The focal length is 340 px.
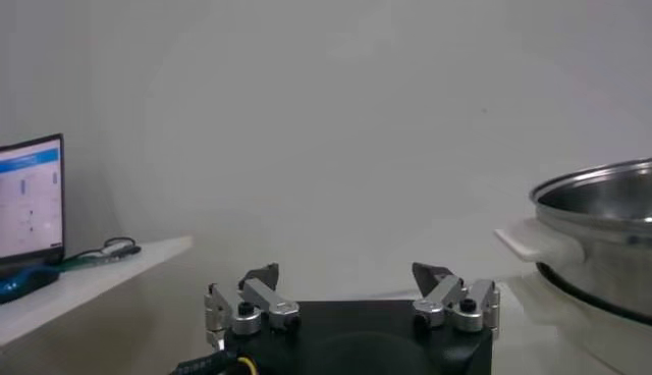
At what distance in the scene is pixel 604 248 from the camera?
0.242 metres

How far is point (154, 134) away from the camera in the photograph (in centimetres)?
71.4

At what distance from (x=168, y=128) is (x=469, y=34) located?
2.024 feet

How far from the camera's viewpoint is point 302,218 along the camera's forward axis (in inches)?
26.95

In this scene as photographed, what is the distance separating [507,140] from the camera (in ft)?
1.972

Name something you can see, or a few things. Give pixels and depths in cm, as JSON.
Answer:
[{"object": "steamer", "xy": [601, 224], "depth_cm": 23.9}, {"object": "laptop", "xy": [29, 200], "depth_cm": 67.7}]

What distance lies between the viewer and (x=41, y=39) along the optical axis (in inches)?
28.67

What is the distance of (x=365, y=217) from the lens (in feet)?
2.176

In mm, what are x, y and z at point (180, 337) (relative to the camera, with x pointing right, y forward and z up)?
(-344, 770, -340)

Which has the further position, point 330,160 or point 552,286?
point 330,160

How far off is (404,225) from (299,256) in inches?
8.89

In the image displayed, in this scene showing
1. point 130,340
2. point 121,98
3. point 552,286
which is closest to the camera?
point 552,286

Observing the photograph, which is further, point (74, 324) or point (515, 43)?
point (74, 324)

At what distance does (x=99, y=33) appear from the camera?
0.704 meters

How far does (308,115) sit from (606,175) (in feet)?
1.541

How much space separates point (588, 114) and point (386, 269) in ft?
1.486

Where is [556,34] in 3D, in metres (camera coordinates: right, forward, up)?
(0.388, 0.564, 0.266)

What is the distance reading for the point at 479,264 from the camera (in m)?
0.643
